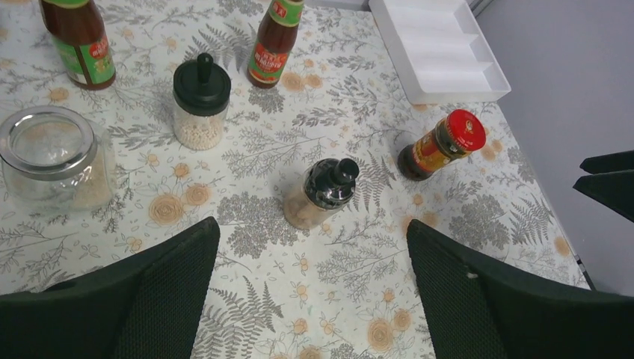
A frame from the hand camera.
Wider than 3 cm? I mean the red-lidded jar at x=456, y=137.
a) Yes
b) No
a

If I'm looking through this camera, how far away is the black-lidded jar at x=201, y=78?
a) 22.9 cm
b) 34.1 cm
b

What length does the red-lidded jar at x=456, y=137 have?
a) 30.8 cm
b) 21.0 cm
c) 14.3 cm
c

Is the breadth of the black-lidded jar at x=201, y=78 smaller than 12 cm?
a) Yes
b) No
a

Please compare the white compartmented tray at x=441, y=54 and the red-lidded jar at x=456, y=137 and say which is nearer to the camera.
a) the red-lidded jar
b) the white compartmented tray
a

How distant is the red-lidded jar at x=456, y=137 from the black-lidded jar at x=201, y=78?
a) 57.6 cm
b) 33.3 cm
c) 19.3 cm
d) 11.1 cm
b

